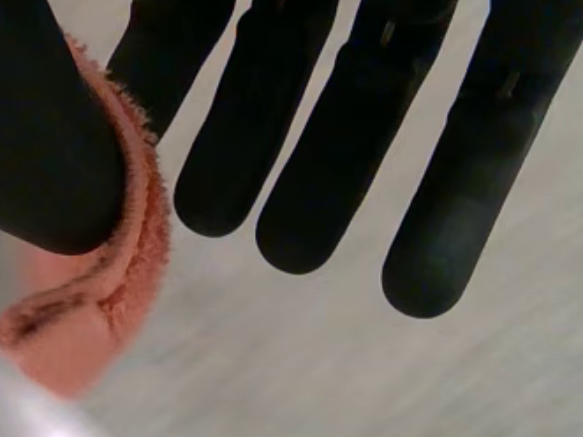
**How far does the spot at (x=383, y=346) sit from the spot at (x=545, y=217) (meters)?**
0.164 metres

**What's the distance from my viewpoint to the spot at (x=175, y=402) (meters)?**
0.597 metres

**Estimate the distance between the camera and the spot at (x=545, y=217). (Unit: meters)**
0.581 metres

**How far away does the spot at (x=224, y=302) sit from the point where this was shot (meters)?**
0.588 metres

